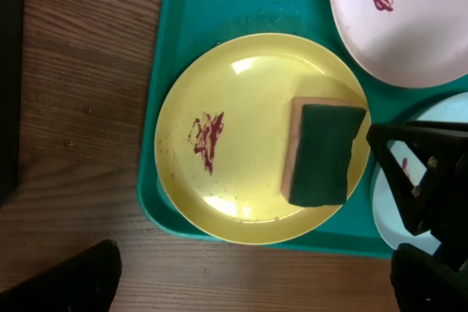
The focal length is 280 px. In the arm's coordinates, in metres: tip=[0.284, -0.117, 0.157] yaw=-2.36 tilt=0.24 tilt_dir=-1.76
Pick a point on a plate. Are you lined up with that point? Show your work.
Plate: pixel (224, 120)
Where the gripper would land: (218, 137)
Error right in the picture: about 0.004 m
Error up in the picture: about 0.014 m
Picture right, in the arm's axes = (cos(yaw), sin(yaw)) = (cos(-2.36), sin(-2.36)) = (-0.710, -0.704)
Picture up, in the arm's axes = (-sin(yaw), cos(yaw)) = (0.704, -0.710)
Move = error right * picture right + error up * picture up = 0.004 * (-0.710, -0.704) + 0.014 * (0.704, -0.710) = (0.007, -0.013) m
Target = tip + move = (0.284, -0.117) + (0.007, -0.013) = (0.291, -0.130) m
Length of the move = sqrt(0.007^2 + (-0.013)^2) = 0.015 m
Lined up (within 0.02 m)? 0.015 < 0.02, so yes
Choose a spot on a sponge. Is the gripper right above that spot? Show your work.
Sponge: pixel (328, 118)
Where the gripper would land: (218, 137)
Error right in the picture: about 0.085 m
Error up in the picture: about 0.020 m
Picture right, in the arm's axes = (cos(yaw), sin(yaw)) = (cos(-2.36), sin(-2.36)) = (-0.710, -0.704)
Picture up, in the arm's axes = (-sin(yaw), cos(yaw)) = (0.704, -0.710)
Move = error right * picture right + error up * picture up = 0.085 * (-0.710, -0.704) + 0.020 * (0.704, -0.710) = (-0.046, -0.074) m
Target = tip + move = (0.284, -0.117) + (-0.046, -0.074) = (0.238, -0.191) m
Length of the move = sqrt((-0.046)^2 + (-0.074)^2) = 0.087 m
Lined up (within 0.02 m)? 0.087 >= 0.02, so no
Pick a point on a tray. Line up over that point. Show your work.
Tray: pixel (200, 22)
Where the gripper would land: (218, 137)
Error right in the picture: about -0.012 m
Error up in the picture: about 0.090 m
Picture right, in the arm's axes = (cos(yaw), sin(yaw)) = (cos(-2.36), sin(-2.36)) = (-0.710, -0.704)
Picture up, in the arm's axes = (-sin(yaw), cos(yaw)) = (0.704, -0.710)
Move = error right * picture right + error up * picture up = -0.012 * (-0.710, -0.704) + 0.090 * (0.704, -0.710) = (0.072, -0.055) m
Target = tip + move = (0.284, -0.117) + (0.072, -0.055) = (0.356, -0.172) m
Length of the move = sqrt(0.072^2 + (-0.055)^2) = 0.091 m
Lined up before moving (within 0.02 m)? 0.091 >= 0.02, so no
